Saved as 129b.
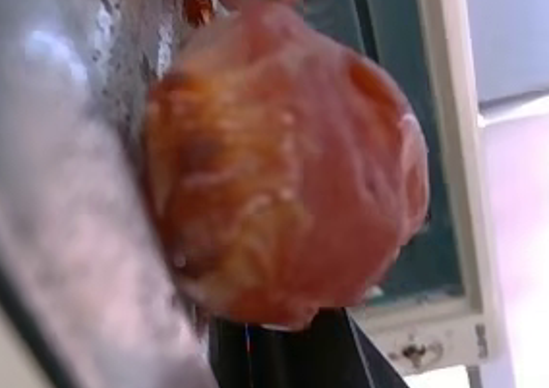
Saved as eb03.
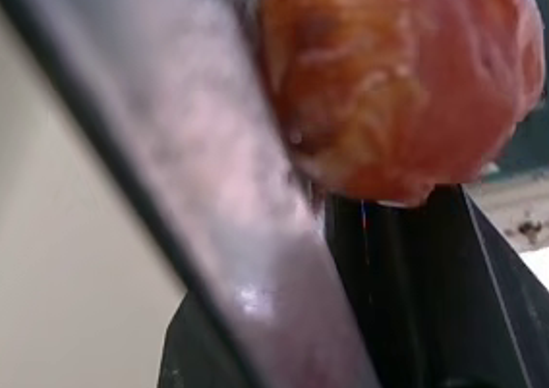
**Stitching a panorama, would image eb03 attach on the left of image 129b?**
Yes.

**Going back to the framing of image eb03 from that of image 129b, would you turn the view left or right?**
Left.

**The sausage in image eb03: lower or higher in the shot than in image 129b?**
Higher.

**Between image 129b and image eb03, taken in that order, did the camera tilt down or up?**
Down.

